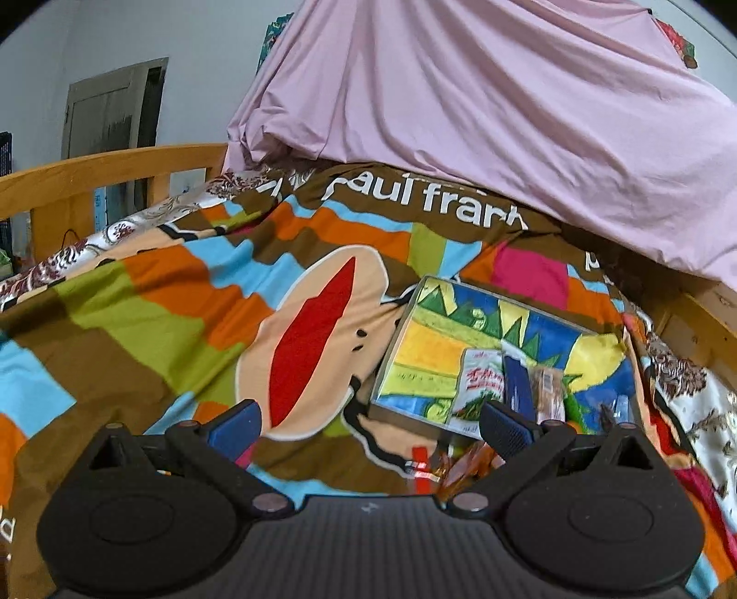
Input: Depth reading at the surface at column 489, row 99, in cm? Leave out the unit.
Output: 59.2
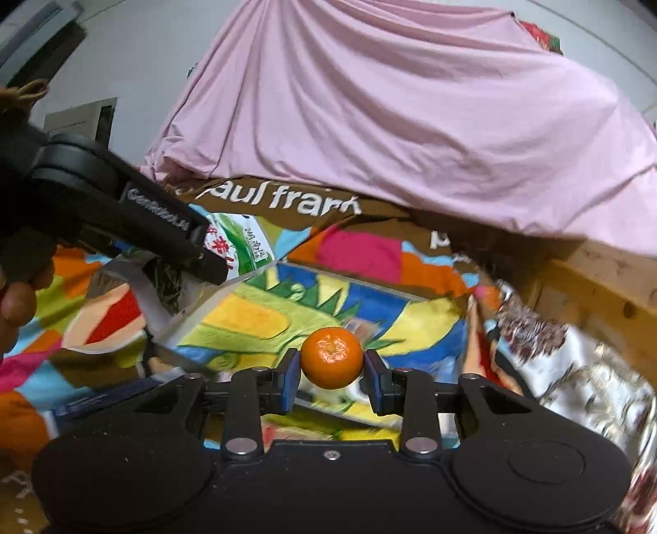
Input: Depth reading at the surface at column 414, row 272, in cm? Leave out the unit.
Output: 51.2
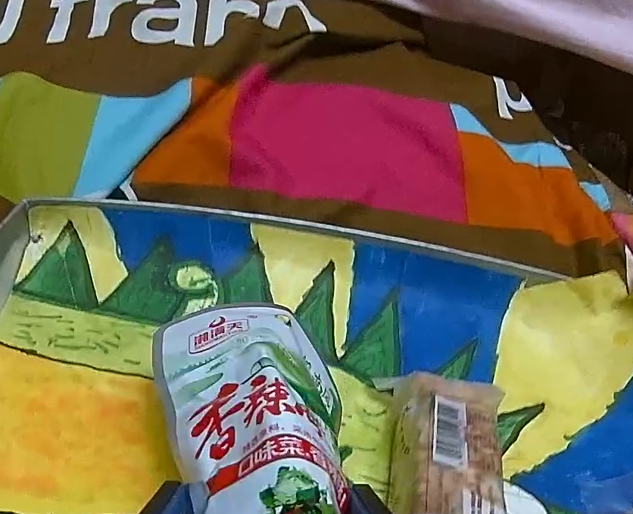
Input: Depth reading at the surface at column 13, row 197, in cm? Leave out the unit.
Output: 26.4
